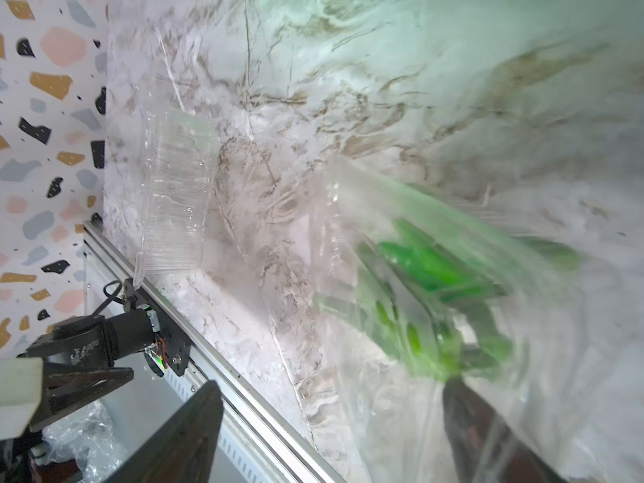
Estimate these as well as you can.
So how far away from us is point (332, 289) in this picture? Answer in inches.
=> Estimated at 10.7 in.
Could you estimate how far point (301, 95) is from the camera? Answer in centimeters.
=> About 26.5 cm from the camera.
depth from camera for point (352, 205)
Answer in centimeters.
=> Around 24.8 cm.
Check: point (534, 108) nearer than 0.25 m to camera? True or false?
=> true
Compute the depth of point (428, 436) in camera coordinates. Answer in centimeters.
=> Maybe 23.3 cm.
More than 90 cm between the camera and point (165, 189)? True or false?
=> false
